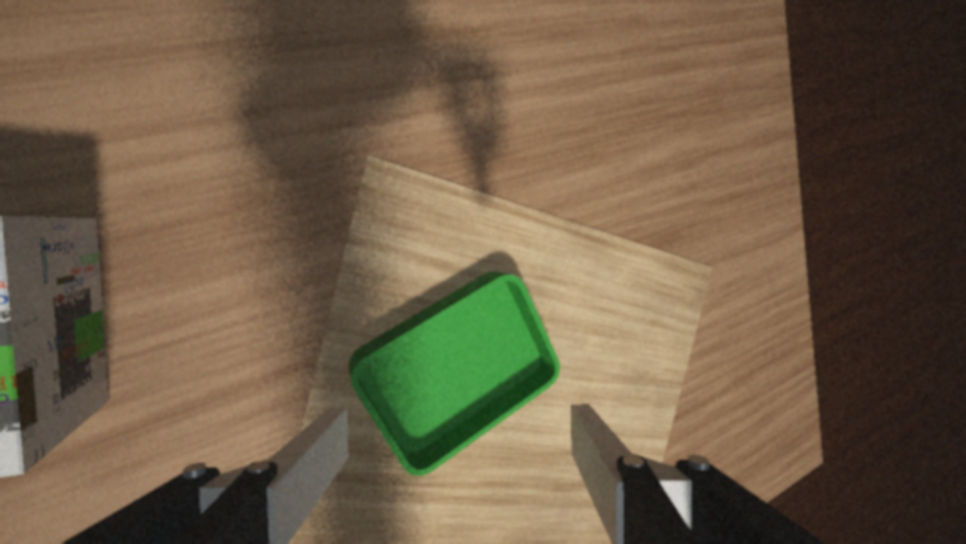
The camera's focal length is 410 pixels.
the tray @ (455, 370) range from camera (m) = 0.287
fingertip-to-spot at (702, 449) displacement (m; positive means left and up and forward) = (-0.218, -0.123, 0.250)
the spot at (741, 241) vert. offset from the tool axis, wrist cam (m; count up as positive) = 0.076
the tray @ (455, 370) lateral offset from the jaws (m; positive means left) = 0.012
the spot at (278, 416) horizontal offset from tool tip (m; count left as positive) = 0.117
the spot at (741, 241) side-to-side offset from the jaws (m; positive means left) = -0.249
